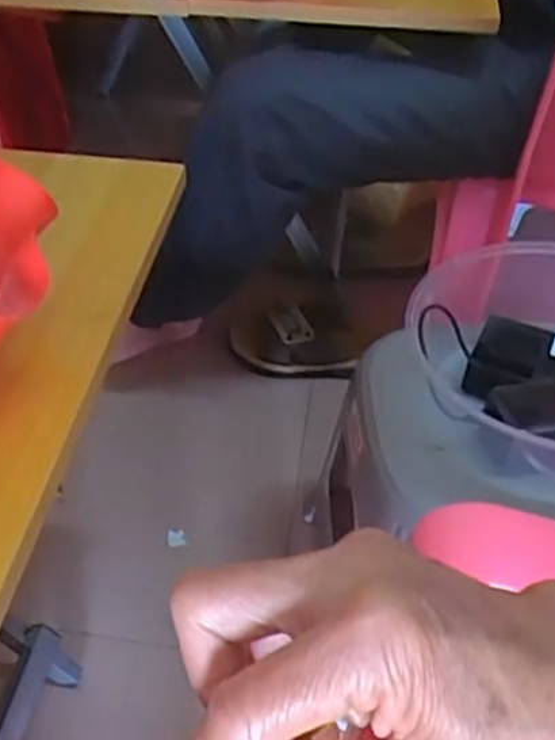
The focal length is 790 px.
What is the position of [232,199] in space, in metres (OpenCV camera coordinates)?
(-0.049, -0.179, 0.852)

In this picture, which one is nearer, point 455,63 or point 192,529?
point 455,63

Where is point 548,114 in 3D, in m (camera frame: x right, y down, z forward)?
(0.268, -0.251, 0.809)

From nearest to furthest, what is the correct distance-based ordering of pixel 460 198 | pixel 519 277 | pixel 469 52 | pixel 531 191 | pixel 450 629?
pixel 450 629
pixel 519 277
pixel 469 52
pixel 531 191
pixel 460 198

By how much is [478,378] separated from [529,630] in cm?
49.2

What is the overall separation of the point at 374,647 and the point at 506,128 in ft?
2.526

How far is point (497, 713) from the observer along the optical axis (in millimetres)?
179

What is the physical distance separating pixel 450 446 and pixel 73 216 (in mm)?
345

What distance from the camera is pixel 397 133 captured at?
0.813 m

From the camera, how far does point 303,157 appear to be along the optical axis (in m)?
0.808

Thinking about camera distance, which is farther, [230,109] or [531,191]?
[531,191]

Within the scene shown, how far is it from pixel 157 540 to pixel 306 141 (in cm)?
47.2

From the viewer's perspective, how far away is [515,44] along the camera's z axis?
2.741 ft

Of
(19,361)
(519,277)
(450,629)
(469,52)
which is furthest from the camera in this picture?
(469,52)

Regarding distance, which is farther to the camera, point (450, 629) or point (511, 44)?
point (511, 44)

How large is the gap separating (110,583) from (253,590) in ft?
2.393

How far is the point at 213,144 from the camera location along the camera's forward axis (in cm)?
78.9

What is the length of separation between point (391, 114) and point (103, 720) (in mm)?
670

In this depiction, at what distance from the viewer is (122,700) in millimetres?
780

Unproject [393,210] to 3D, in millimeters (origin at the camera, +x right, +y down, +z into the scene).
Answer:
(191, -261, 1334)

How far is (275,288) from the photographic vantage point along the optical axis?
3.777ft

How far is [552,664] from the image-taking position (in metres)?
0.191

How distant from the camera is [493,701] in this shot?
18.0 cm
